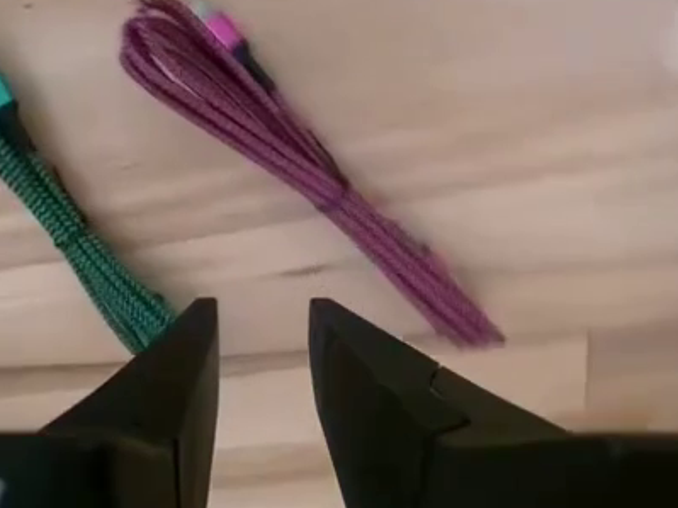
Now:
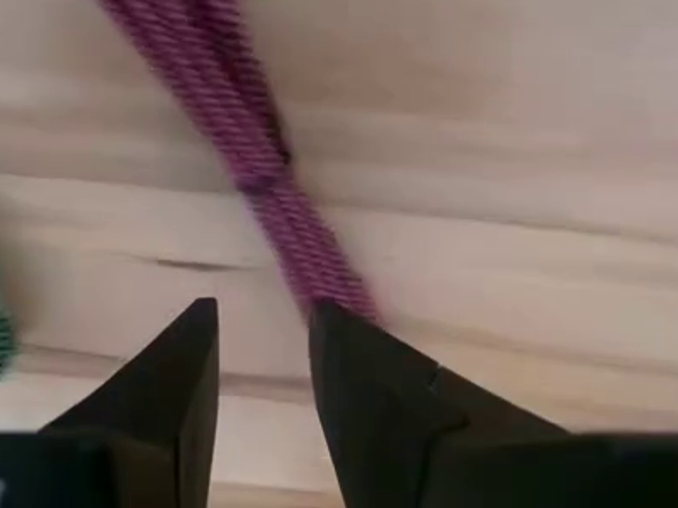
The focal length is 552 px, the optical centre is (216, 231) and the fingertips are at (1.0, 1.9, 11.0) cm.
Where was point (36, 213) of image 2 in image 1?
[197, 263]
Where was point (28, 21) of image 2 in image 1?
[163, 148]
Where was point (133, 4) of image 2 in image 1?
[210, 116]
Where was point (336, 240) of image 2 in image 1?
[402, 227]
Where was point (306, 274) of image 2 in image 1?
[384, 257]
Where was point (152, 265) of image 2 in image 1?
[278, 279]
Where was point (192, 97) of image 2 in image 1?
[275, 163]
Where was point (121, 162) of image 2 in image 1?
[242, 215]
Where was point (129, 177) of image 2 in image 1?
[249, 223]
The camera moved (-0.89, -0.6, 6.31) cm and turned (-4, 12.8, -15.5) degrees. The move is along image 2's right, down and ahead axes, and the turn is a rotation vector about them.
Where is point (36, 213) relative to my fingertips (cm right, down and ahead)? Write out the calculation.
Same point in image 1: (197, 263)
Lens distortion: small
Without the rotation = (197, 263) rotated by (4, -12.8, 15.5) degrees = (69, 202)
Disparity in x = 69 - 36 = 33 px
Pixels from centre = 69 - 216 = -147 px
Depth = (focal length * move right - pixels from centre * move ahead) / disparity = (552 * (-0.89) - (-147) * 6.31) / 33 = (-491.28 - (-927.57)) / 33 = 436.29 / 33 = 13.2 cm
Right of the camera = (x - centre x) * depth / focal length = (36 - 216) * 13.2 / 552 = -4.3 cm
Down from the camera = (y - centre y) * depth / focal length = (213 - 231) * 13.2 / 552 = -0.4 cm
From the fingertips = (right, down, depth) - fingertips = (-4.3, -0.4, 13.2) - (1.0, 1.9, 11.0) = (-5.3, -2.3, 2.2) cm
Between the fingers? no
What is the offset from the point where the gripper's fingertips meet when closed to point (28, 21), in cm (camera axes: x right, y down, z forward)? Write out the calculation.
Same point in image 1: (163, 148)
Lens distortion: small
Without the rotation = (163, 148) rotated by (4, -12.8, 15.5) degrees = (65, 75)
Disparity in y = 75 - 21 = 54 px
Pixels from centre = 75 - 231 = -156 px
Depth = (focal length * move down - pixels from centre * move ahead) / disparity = (552 * (-0.6) - (-156) * 6.31) / 54 = (-331.2 - (-984.36)) / 54 = 653.16 / 54 = 12.1 cm
Right of the camera = (x - centre x) * depth / focal length = (28 - 216) * 12.1 / 552 = -4.1 cm
Down from the camera = (y - centre y) * depth / focal length = (21 - 231) * 12.1 / 552 = -4.6 cm
From the fingertips = (right, down, depth) - fingertips = (-4.1, -4.6, 12.1) - (1.0, 1.9, 11.0) = (-5.1, -6.5, 1.1) cm
Between the fingers? no
